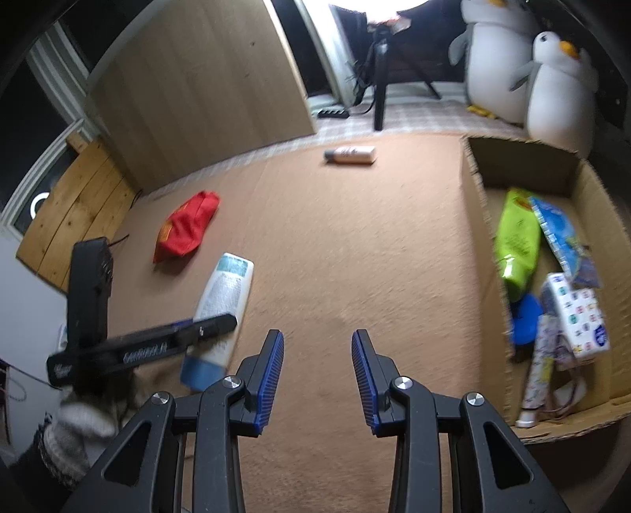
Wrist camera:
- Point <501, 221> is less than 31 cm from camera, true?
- yes
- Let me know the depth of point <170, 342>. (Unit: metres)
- 0.150 m
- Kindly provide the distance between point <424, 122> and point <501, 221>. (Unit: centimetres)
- 25.3 cm
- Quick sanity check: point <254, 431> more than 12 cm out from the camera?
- no
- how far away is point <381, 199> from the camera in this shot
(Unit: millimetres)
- 258 mm
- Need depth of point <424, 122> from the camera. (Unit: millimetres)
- 321 mm
